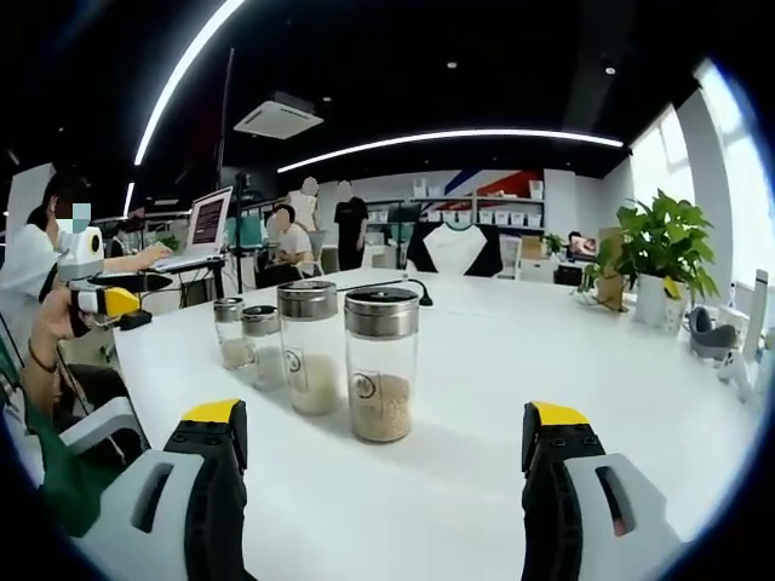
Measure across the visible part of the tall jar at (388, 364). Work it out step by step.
Real size ≈ 4.7 cm
Edges: (348, 364), (414, 364)
Size in the image = 414 - 348 = 66 px
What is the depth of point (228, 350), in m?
0.277
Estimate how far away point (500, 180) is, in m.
4.324
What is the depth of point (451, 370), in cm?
30.5
